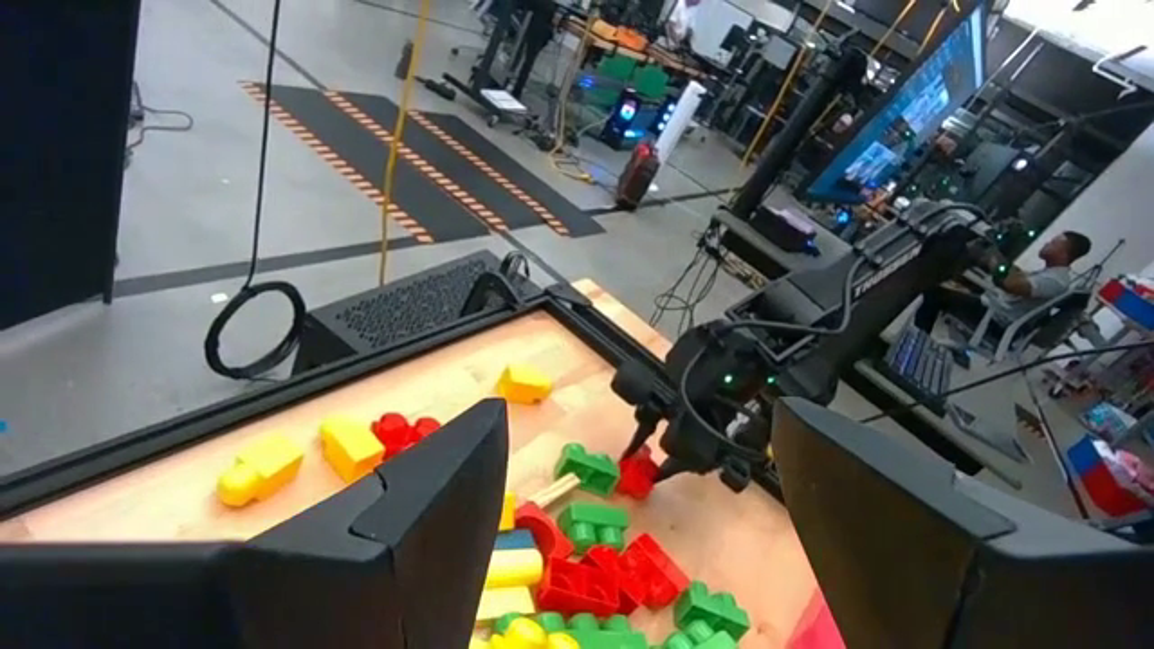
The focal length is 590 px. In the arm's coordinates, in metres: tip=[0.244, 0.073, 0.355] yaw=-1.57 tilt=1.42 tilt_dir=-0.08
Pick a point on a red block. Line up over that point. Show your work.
Red block: at (579, 586)
Spot straight below the gripper: below the image
Gap right in the image ≈ 0.156 m
Gap up in the image ≈ 0.230 m
Image right, in the arm's axes = (cos(yaw), sin(yaw)) = (cos(-1.57), sin(-1.57)) = (0.001, -1.000)
Image up, in the arm's axes = (-sin(yaw), cos(yaw)) = (1.000, 0.001)
Move = gap right × image right + gap up × image up = 0.156 × (0.001, -1.000) + 0.230 × (1.000, 0.001) = (0.230, -0.156) m
Target = tip + move = (0.244, 0.073) + (0.230, -0.156) = (0.474, -0.083) m
Distance to move = √(0.230² + (-0.156)²) = 0.278 m
Already lined up (within 0.02 m)? 0.278 ≥ 0.02, so no
